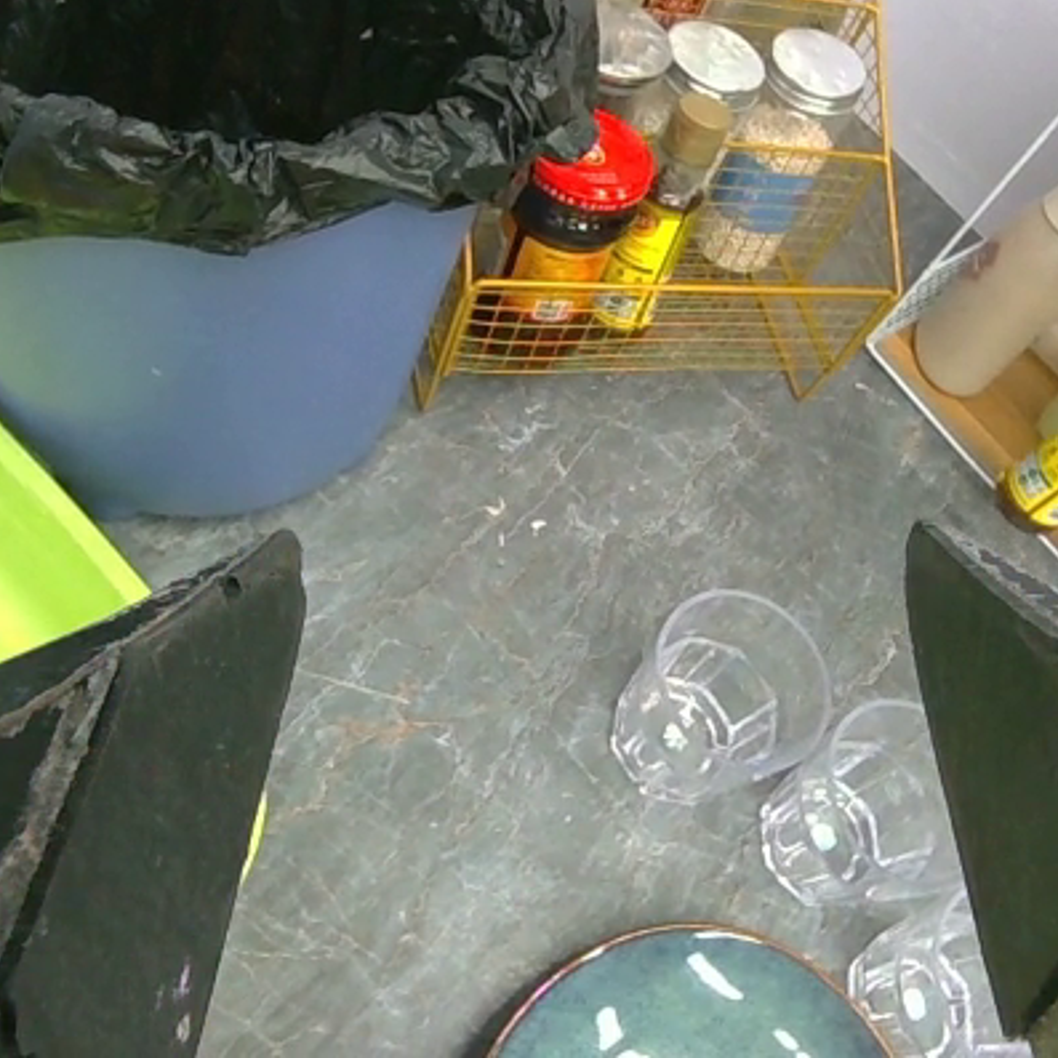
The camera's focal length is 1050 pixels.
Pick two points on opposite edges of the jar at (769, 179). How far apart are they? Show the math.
Physical span: about 15.6 cm
Endpoints: (731, 269), (831, 37)
Apparent span = sqrt((831 - 731)^2 + (269 - 37)^2) = 253 px
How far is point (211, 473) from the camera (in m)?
0.457
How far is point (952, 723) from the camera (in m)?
0.128
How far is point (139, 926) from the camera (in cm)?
9.9
